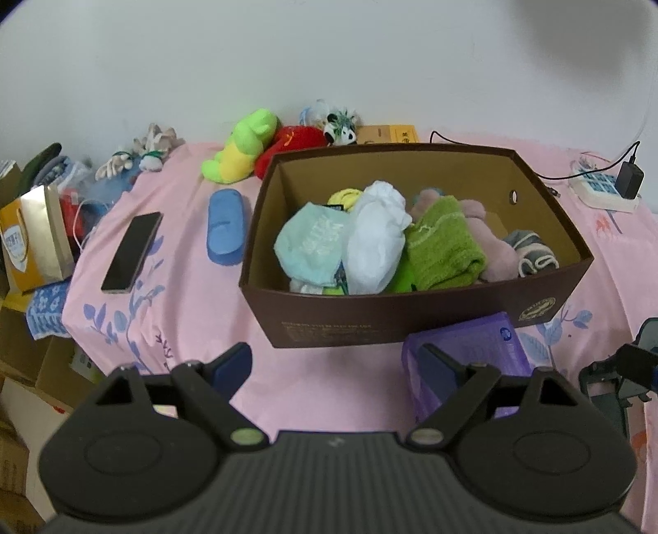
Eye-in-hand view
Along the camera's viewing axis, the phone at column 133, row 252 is 17.2 in out.
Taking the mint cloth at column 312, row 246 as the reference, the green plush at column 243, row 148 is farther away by 7.6 in.
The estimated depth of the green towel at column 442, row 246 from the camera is 9.4 in.
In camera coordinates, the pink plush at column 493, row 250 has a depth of 9.2 in.
